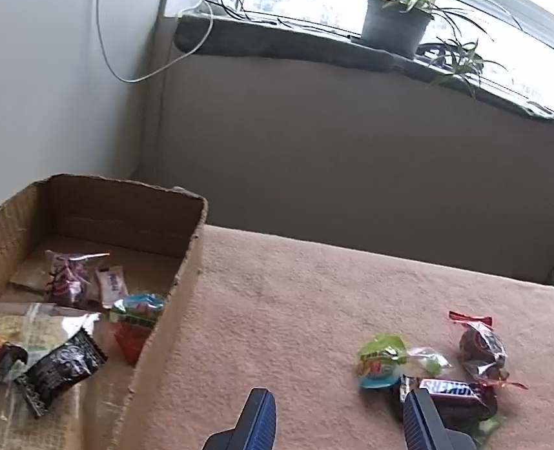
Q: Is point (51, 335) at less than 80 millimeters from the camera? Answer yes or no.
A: No.
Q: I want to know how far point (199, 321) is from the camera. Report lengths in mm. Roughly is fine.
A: 290 millimeters.
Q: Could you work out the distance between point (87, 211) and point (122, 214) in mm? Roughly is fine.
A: 37 millimeters.
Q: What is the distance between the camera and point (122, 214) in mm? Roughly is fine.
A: 336 millimeters.
